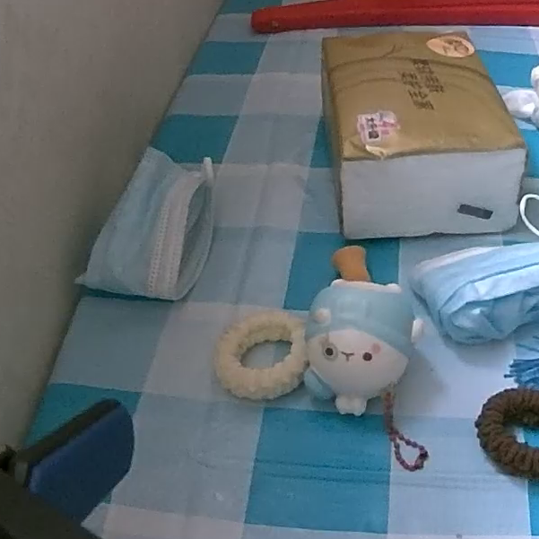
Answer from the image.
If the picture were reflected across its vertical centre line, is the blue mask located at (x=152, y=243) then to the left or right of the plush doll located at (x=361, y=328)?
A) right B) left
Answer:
A
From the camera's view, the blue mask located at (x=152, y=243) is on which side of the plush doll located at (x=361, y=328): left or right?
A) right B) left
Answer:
B
